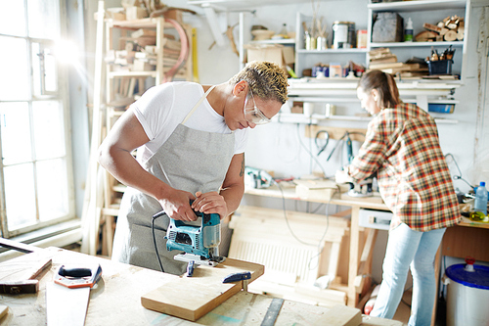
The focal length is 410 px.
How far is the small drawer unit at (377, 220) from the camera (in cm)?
295.1
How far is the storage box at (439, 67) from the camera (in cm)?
292.4
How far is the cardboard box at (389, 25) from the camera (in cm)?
302.9
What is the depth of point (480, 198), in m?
2.812
